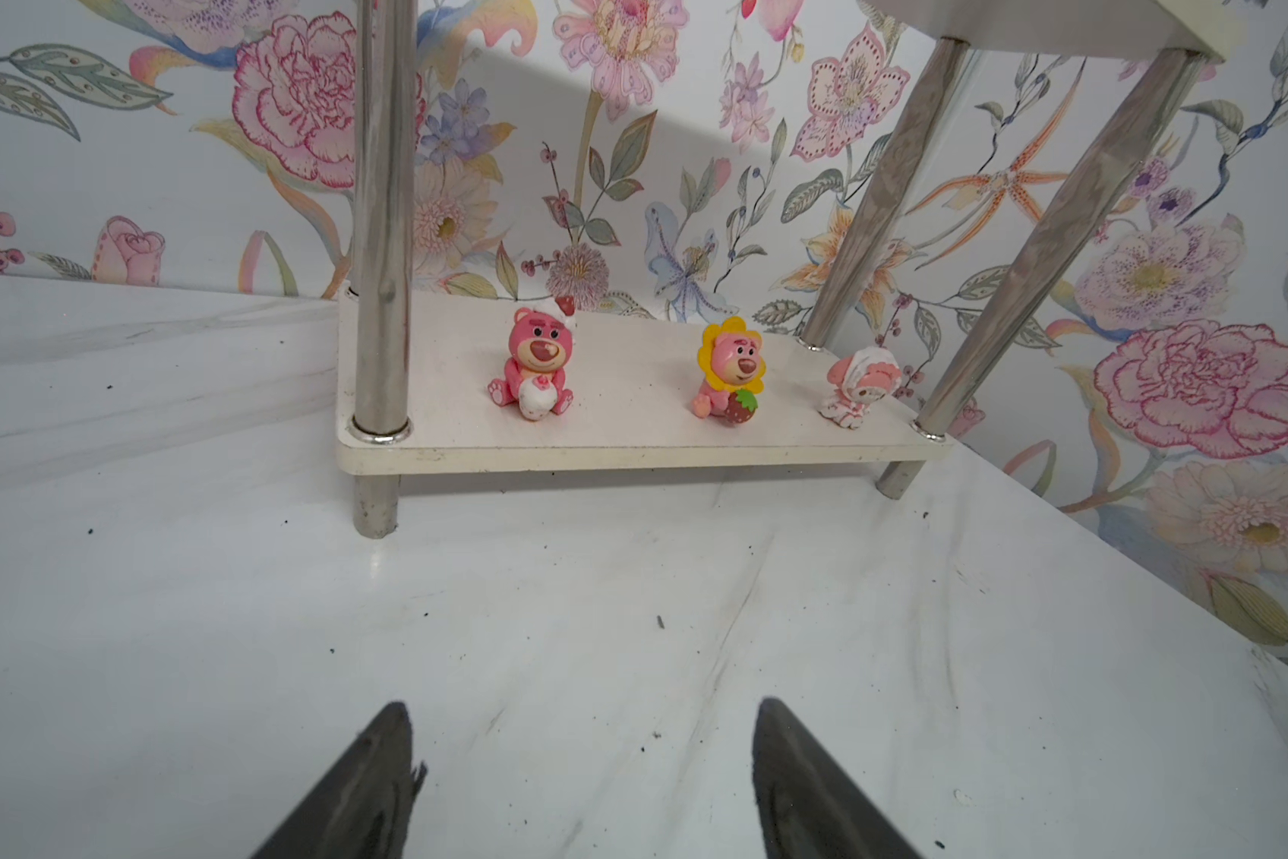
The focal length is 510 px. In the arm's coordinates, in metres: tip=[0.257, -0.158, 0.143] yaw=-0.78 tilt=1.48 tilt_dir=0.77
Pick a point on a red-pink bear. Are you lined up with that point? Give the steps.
Red-pink bear: pixel (534, 364)
Going straight down, the gripper lands: below the image
Offset right in the image ≈ -0.017 m
Offset up in the image ≈ 0.214 m
Image right, in the arm's axes = (cos(yaw), sin(yaw)) = (cos(-0.78), sin(-0.78)) = (0.711, -0.703)
Image up, in the arm's axes = (-sin(yaw), cos(yaw)) = (0.703, 0.711)
Move = offset right × image right + offset up × image up = -0.017 × (0.711, -0.703) + 0.214 × (0.703, 0.711) = (0.138, 0.164) m
Target = tip + move = (0.257, -0.158) + (0.138, 0.164) = (0.395, 0.006) m
Distance to move = √(0.138² + 0.164²) = 0.214 m
Lined up (within 0.02 m)? 0.214 ≥ 0.02, so no
